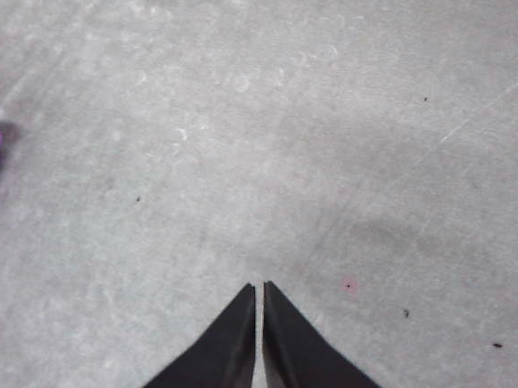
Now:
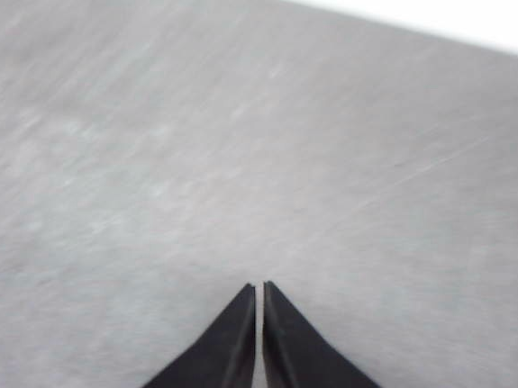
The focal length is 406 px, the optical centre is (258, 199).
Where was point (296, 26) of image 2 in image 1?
out of view
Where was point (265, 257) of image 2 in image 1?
[381, 164]
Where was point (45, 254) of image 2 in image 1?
[133, 168]
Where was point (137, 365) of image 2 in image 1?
hidden
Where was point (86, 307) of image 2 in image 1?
[183, 227]
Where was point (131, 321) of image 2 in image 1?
[230, 243]
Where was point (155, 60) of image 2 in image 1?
out of view
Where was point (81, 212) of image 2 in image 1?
[162, 115]
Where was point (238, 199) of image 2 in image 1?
[344, 87]
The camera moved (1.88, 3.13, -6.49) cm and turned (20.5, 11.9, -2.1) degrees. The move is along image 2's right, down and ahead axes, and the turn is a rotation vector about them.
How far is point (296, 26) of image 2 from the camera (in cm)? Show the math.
In image 1: out of view, so can't triangulate
Depth by eye ≈ 59.1 cm
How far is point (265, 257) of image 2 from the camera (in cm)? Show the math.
In image 1: (381, 164)
Lens distortion: small
Corrected for the turn = (381, 164) rotated by (-20.5, -11.9, 2.1) degrees = (294, 314)
Shift in y = 314 - 257 = 57 px
Pixels from centre = 314 - 199 = 115 px
Depth = (focal length × move down - pixels from centre × move ahead) / shift = (406 × 3.13 - 115 × (-6.49)) / 57 = (1270.78 - (-746.35)) / 57 = 2017.13 / 57 = 35.4 cm
